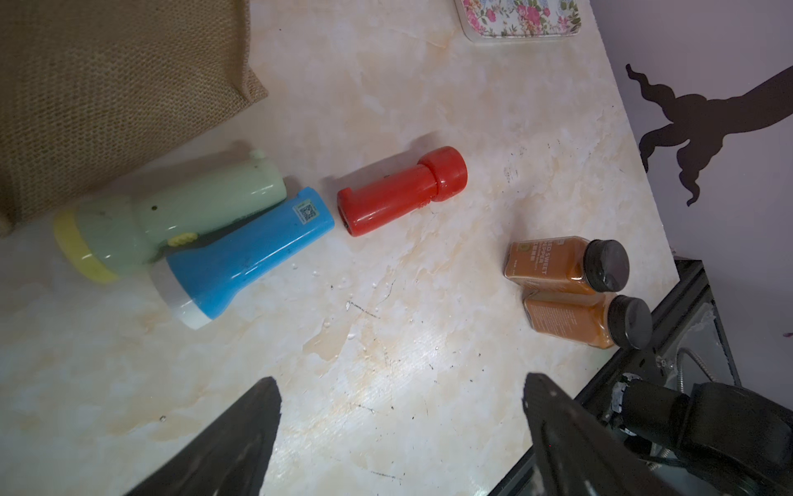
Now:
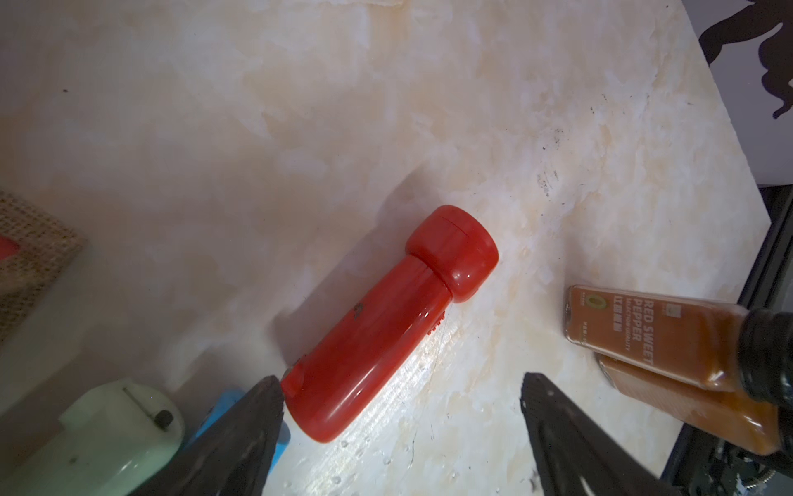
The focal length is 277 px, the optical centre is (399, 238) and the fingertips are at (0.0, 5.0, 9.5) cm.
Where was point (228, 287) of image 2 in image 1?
[320, 146]
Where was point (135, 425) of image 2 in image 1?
[278, 169]
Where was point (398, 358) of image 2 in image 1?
[400, 210]
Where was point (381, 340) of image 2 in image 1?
[394, 193]
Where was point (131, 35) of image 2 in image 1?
[313, 17]
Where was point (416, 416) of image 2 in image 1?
[397, 269]
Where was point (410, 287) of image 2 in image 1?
[416, 176]
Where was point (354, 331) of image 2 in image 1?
[381, 184]
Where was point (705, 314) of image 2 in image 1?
[574, 240]
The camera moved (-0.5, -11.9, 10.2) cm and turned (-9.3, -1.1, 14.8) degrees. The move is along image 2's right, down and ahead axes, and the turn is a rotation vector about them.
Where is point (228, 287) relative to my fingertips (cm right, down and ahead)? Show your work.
Match in image 1: (320, 146)
Lens distortion: small, but non-square pixels can throw off triangulation
Estimated depth ≈ 13.6 cm
Right of the camera = (x - centre x) * depth / focal length = (228 - 399) * 13.6 / 277 = -8.4 cm
Down from the camera = (y - centre y) * depth / focal length = (287 - 238) * 13.6 / 277 = 2.4 cm
From the fingertips = (right, down, depth) - fingertips = (-8.4, 2.4, 13.6) - (0.0, 5.0, 9.5) = (-8.4, -2.6, 4.1) cm
Between the fingers? no
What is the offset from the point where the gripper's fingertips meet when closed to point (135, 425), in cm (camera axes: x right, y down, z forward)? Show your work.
Match in image 1: (278, 169)
Lens distortion: small, but non-square pixels can throw off triangulation
Estimated depth ≈ 9.8 cm
Right of the camera ≈ -9.4 cm
Down from the camera ≈ 6.2 cm
From the fingertips = (right, down, depth) - fingertips = (-9.4, 6.2, 9.8) - (0.0, 5.0, 9.5) = (-9.4, 1.2, 0.3) cm
Between the fingers? no
